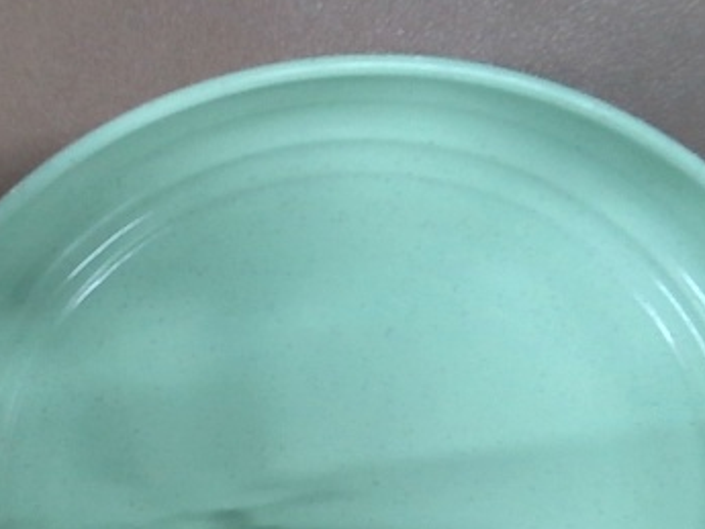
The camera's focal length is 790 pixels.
<question>Give the depth of the point at (19, 272) relative to the camera.</question>
<answer>14.6cm</answer>
<question>Could you check if the point at (697, 113) is closer to the camera than 8cm?</question>
<answer>no</answer>
<question>Depth to the point at (264, 148), please.</question>
<answer>15.2cm</answer>
<question>i need the depth for the point at (377, 403)</question>
<answer>16.8cm</answer>
<question>Of the two, the point at (501, 88) and the point at (552, 436), which is closest to the camera?</question>
<answer>the point at (501, 88)</answer>
<question>Camera-to-point at (493, 338) range?</question>
<answer>16.7cm</answer>
<question>What's the distance between the point at (493, 338) and the point at (19, 272)?</question>
<answer>9.6cm</answer>
